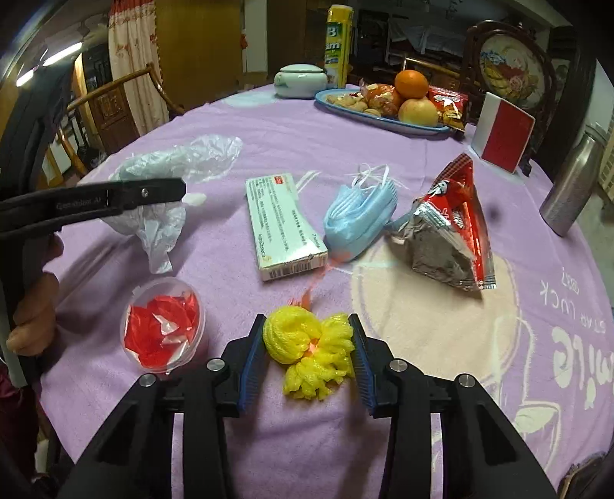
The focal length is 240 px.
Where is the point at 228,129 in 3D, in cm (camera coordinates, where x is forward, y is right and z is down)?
(33.9, -13.7, -22.3)

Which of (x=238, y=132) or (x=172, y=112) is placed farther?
(x=172, y=112)

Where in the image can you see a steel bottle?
(572, 184)

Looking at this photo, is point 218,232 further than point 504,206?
No

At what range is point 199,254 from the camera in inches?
6.71

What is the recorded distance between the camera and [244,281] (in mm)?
157

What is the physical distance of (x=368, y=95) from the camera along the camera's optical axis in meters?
0.380

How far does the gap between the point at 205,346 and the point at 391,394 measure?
108 millimetres

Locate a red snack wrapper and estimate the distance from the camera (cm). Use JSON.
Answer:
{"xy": [453, 230], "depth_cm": 12.6}

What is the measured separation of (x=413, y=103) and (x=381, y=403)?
0.477 metres

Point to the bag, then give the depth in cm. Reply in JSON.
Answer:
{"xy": [184, 154], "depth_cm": 14.5}

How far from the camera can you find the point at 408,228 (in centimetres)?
15.1

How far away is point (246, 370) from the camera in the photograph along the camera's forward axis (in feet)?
0.252

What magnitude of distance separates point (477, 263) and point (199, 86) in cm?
239.3

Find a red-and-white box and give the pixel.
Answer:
(503, 134)

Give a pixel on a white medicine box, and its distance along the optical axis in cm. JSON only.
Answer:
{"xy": [284, 227], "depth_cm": 16.1}

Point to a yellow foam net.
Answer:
[303, 346]

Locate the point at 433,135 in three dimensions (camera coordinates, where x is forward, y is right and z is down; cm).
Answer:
(38.1, 25.4, -25.5)

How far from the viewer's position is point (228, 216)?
19.8 centimetres

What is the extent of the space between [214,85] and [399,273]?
247.8 cm

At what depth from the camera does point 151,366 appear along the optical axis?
0.089 metres

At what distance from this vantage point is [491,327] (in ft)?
0.440
